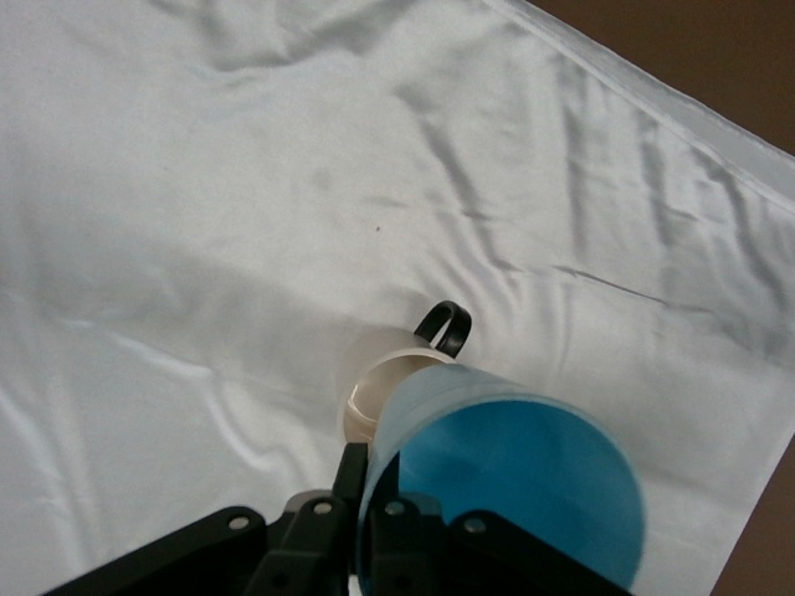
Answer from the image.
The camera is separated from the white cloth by 0.347 meters.
